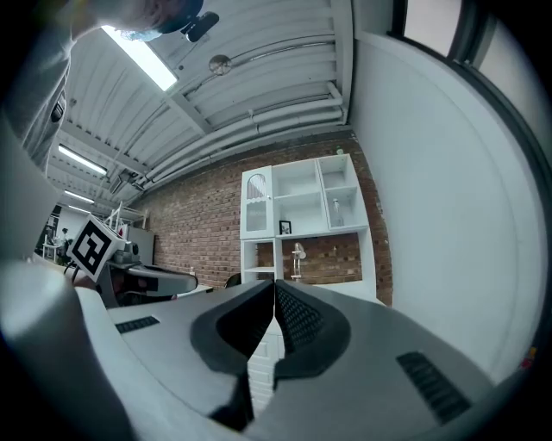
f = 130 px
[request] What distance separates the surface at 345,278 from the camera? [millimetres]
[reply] Approximately 1035mm.
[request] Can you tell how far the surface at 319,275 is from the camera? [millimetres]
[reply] Approximately 1103mm.
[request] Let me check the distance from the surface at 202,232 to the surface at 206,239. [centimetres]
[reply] Approximately 14.1cm.
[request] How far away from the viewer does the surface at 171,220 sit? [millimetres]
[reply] Approximately 1852mm.
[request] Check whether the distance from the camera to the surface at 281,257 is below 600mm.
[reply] No.
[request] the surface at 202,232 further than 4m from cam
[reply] No.
